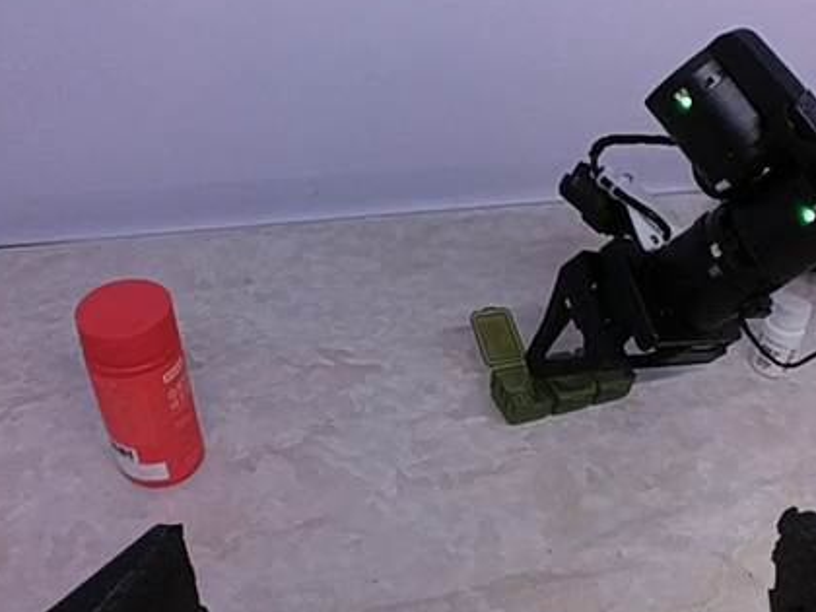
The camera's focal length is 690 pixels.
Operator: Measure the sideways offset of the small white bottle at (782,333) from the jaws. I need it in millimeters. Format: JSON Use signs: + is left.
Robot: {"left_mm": -218}
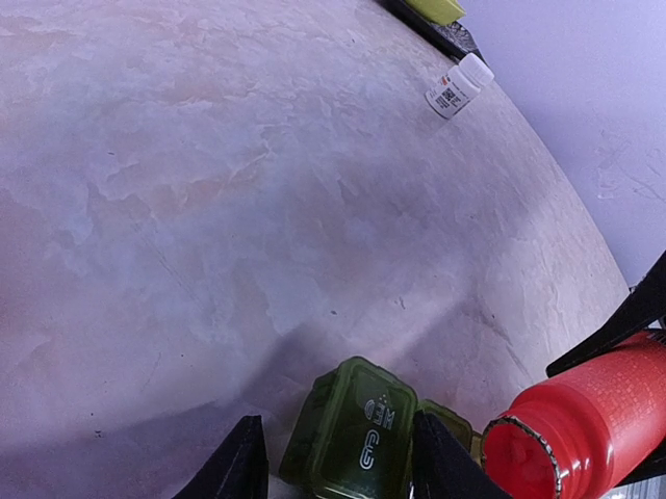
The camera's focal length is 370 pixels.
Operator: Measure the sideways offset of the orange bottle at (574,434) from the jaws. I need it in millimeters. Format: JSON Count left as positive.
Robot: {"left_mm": -71}
